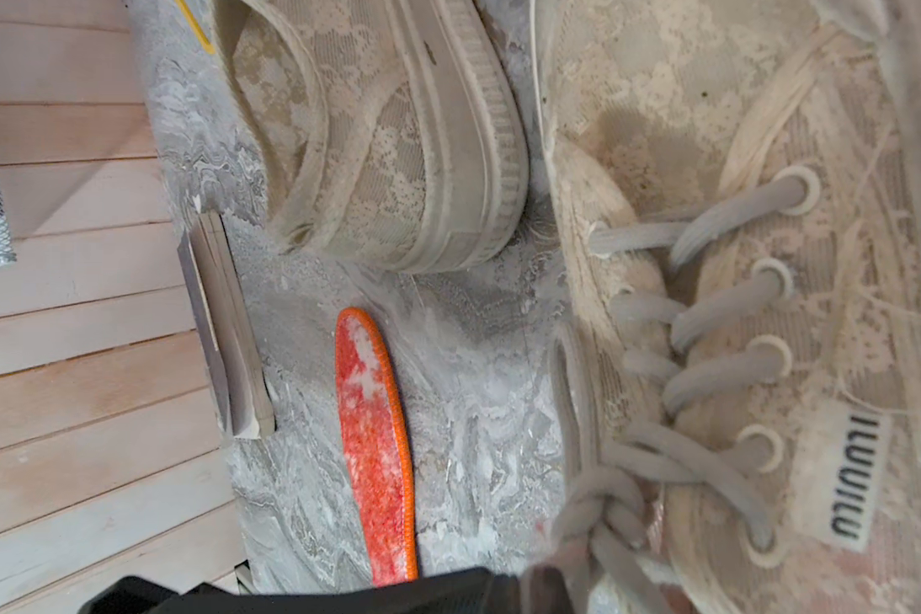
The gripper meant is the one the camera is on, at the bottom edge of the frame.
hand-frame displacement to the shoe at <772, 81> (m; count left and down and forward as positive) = [-0.047, -0.071, 0.054]
